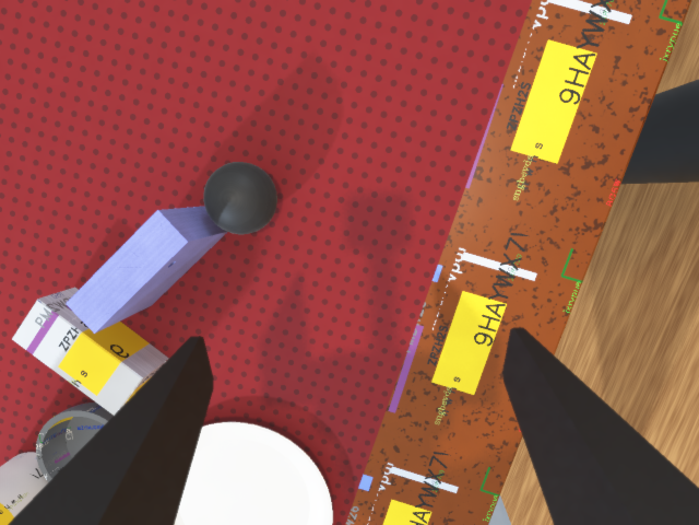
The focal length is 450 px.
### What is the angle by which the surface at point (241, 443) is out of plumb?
about 88 degrees

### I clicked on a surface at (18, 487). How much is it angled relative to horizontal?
about 90 degrees

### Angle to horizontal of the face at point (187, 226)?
about 90 degrees

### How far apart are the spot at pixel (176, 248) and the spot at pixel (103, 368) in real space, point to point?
about 105mm

